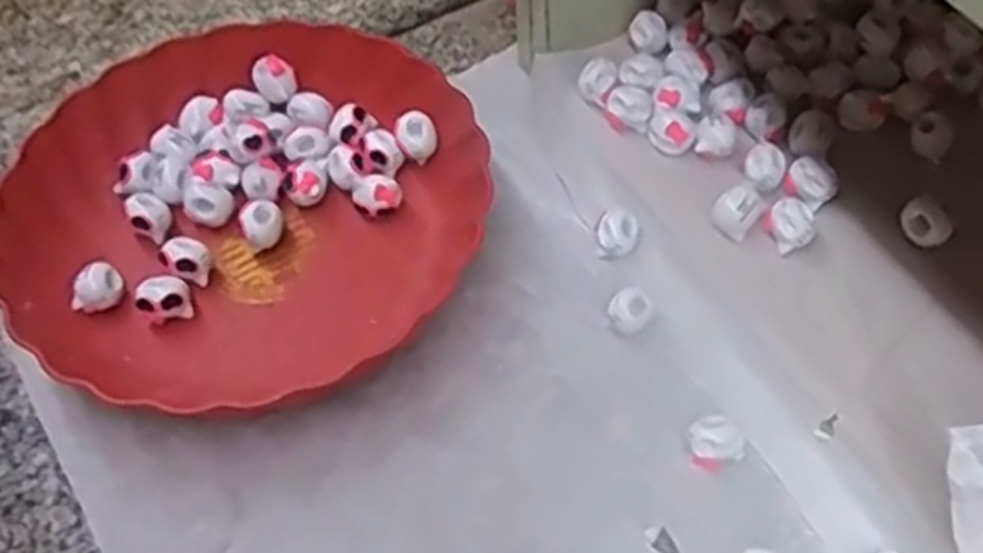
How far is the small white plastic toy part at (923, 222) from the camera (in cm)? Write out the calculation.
Opposite edges: (906, 203), (944, 244)
Actual size ~ 2.8 cm
Size in the image = sqrt((944 - 906)**2 + (244 - 203)**2) = 56 px
Focal length ~ 970 px
Distance = focal length * actual size / size in the image = 970 * 2.8 / 56 = 48.5 cm
